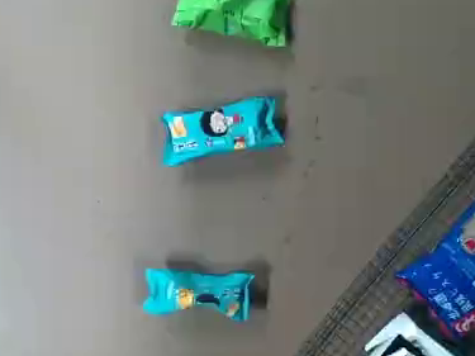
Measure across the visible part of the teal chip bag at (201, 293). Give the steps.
Actual size ~ 11.1 cm
Endpoints: (148, 290), (248, 297)
Apparent size = sqrt((248 - 148)**2 + (297 - 290)**2) = 100 px
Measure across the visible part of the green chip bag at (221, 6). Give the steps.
Actual size ~ 11.6 cm
Endpoints: (179, 0), (288, 18)
Apparent size = sqrt((288 - 179)**2 + (18 - 0)**2) = 110 px
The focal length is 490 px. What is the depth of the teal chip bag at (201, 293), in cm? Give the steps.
Depth = focal length * actual size / apparent size = 490 * 11.1 / 100 = 54.4 cm
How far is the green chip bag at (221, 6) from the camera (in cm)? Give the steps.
Depth = focal length * actual size / apparent size = 490 * 11.6 / 110 = 51.7 cm
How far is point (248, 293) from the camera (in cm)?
58.0
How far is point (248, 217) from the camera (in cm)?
56.6
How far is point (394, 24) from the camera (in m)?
0.528
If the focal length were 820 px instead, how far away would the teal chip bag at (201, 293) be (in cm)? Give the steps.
Depth = focal length * actual size / apparent size = 820 * 11.1 / 100 = 91.0 cm
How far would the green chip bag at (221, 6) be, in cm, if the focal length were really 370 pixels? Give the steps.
Depth = focal length * actual size / apparent size = 370 * 11.6 / 110 = 39.0 cm
